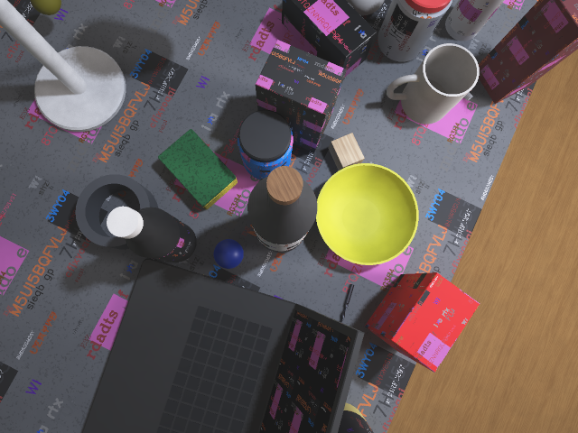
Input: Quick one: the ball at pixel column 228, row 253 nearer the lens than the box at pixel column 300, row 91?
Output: no
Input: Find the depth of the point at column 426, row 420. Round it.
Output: roughly 59 in
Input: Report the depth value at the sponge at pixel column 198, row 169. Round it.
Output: roughly 25 in
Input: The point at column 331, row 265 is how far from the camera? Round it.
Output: roughly 25 in
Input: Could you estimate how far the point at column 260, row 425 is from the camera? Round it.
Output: roughly 24 in
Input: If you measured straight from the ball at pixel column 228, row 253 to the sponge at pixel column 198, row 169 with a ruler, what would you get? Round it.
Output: roughly 5 in
